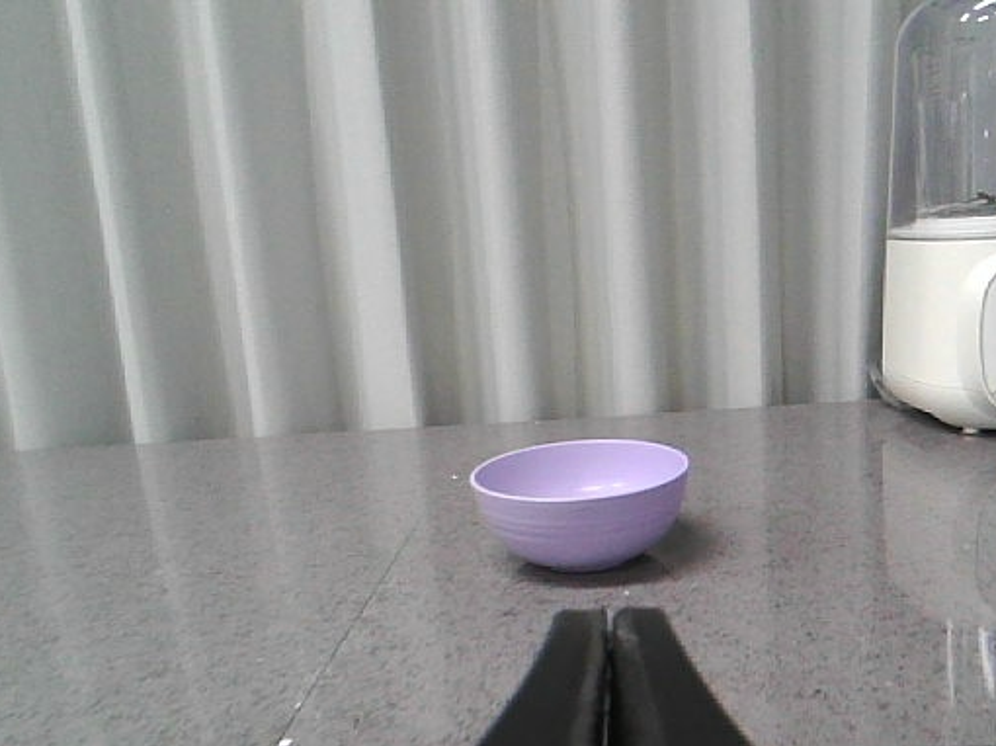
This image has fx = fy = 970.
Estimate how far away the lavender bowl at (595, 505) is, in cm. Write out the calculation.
True span ≈ 11.6 cm
Opposite edges: (479, 505), (680, 505)
Span in the image = 680 - 479 = 201 px
Depth = focal length * true span / span in the image = 970 * 11.6 / 201 = 56.0 cm
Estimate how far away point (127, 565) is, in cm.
64.4
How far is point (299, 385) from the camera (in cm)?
102.5
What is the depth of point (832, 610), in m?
0.507
